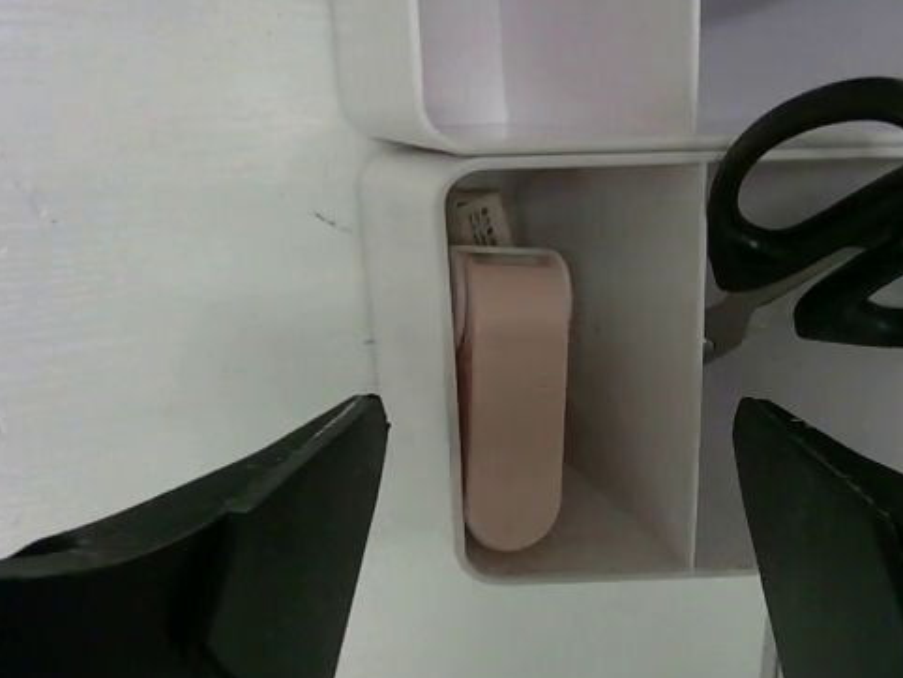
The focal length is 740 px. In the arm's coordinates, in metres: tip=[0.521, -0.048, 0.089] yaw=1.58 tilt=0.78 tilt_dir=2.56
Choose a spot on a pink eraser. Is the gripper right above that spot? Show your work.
Pink eraser: pixel (512, 397)
Spot straight below the gripper: (521, 389)
Gap right in the image ≈ -0.002 m
Gap up in the image ≈ -0.002 m
Image right, in the arm's axes = (cos(yaw), sin(yaw)) = (cos(1.58), sin(1.58)) = (-0.009, 1.000)
Image up, in the arm's axes = (-sin(yaw), cos(yaw)) = (-1.000, -0.009)
Move = gap right * image right + gap up * image up = -0.002 * (-0.009, 1.000) + (-0.002) * (-1.000, -0.009) = (0.002, -0.002) m
Goal = tip + move = (0.521, -0.048) + (0.002, -0.002) = (0.523, -0.050) m
Distance to move = sqrt(0.002^2 + (-0.002)^2) = 0.003 m
Lined up (within 0.02 m)? 0.003 < 0.02, so yes
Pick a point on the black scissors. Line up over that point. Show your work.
Black scissors: pixel (900, 220)
Spot straight below the gripper: (521, 389)
Gap right in the image ≈ 0.054 m
Gap up in the image ≈ 0.039 m
Image right, in the arm's axes = (cos(yaw), sin(yaw)) = (cos(1.58), sin(1.58)) = (-0.009, 1.000)
Image up, in the arm's axes = (-sin(yaw), cos(yaw)) = (-1.000, -0.009)
Move = gap right * image right + gap up * image up = 0.054 * (-0.009, 1.000) + 0.039 * (-1.000, -0.009) = (-0.039, 0.054) m
Goal = tip + move = (0.521, -0.048) + (-0.039, 0.054) = (0.482, 0.006) m
Distance to move = sqrt((-0.039)^2 + 0.054^2) = 0.067 m
Lined up before moving (within 0.02 m)? 0.067 >= 0.02, so no
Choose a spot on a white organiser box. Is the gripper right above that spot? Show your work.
White organiser box: pixel (394, 49)
Spot straight below the gripper: (521, 389)
Gap right in the image ≈ -0.021 m
Gap up in the image ≈ 0.071 m
Image right, in the arm's axes = (cos(yaw), sin(yaw)) = (cos(1.58), sin(1.58)) = (-0.009, 1.000)
Image up, in the arm's axes = (-sin(yaw), cos(yaw)) = (-1.000, -0.009)
Move = gap right * image right + gap up * image up = -0.021 * (-0.009, 1.000) + 0.071 * (-1.000, -0.009) = (-0.071, -0.022) m
Goal = tip + move = (0.521, -0.048) + (-0.071, -0.022) = (0.450, -0.070) m
Distance to move = sqrt((-0.071)^2 + (-0.022)^2) = 0.074 m
Lined up (within 0.02 m)? 0.074 >= 0.02, so no
